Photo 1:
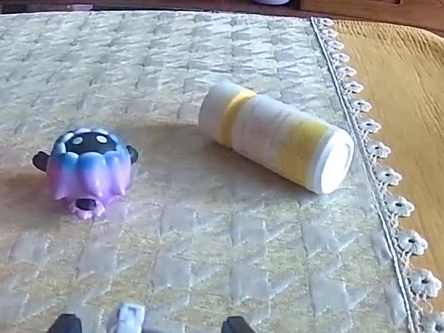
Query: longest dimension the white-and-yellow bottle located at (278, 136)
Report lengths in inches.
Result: about 4.4 in
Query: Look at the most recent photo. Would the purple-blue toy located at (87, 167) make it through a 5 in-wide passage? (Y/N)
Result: Y
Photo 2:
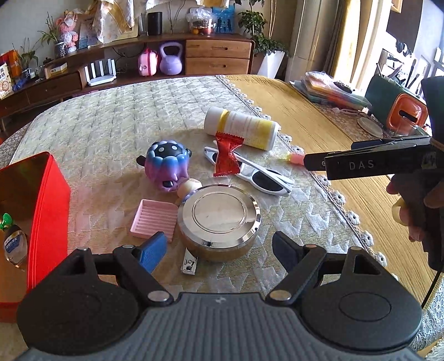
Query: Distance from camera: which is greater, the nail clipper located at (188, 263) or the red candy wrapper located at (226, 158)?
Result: the red candy wrapper
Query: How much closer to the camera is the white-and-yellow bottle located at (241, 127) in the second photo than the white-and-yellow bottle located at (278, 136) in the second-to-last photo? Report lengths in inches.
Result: 2.3 in
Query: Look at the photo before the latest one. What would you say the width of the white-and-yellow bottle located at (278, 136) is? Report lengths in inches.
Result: about 1.8 in
